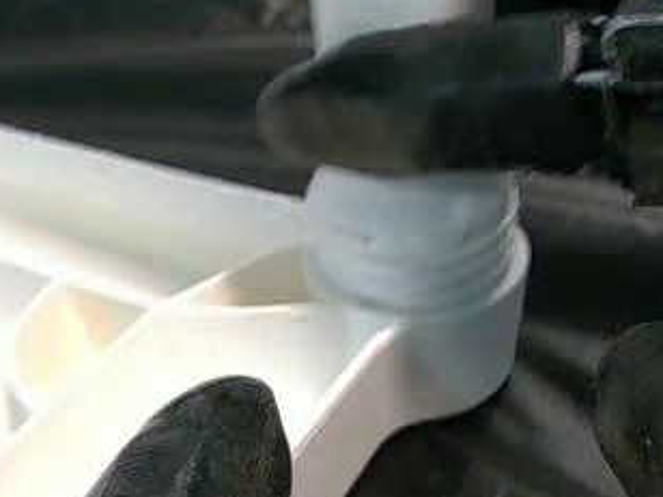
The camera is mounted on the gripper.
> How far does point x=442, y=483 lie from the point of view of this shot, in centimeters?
21.2 centimeters
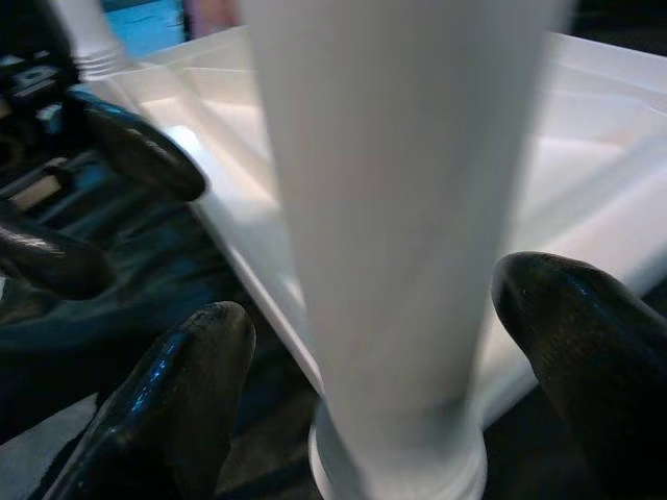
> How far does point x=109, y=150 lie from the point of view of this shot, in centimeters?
18.8 centimeters
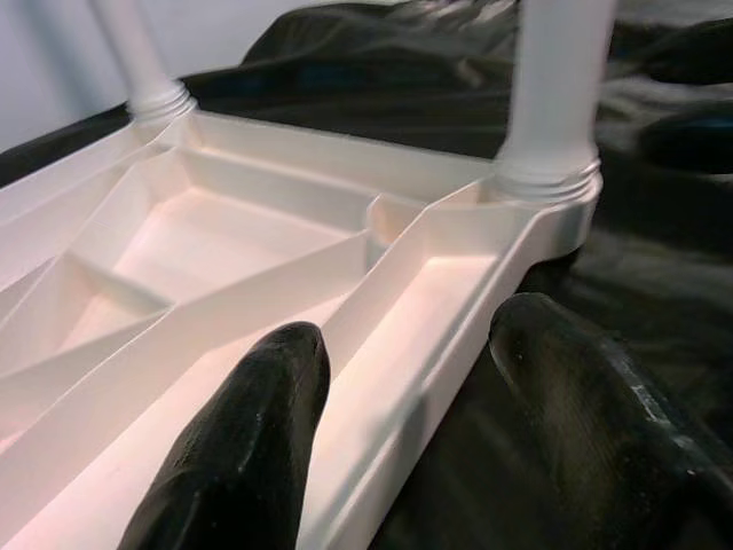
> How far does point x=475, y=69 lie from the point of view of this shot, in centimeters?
44.1 centimeters
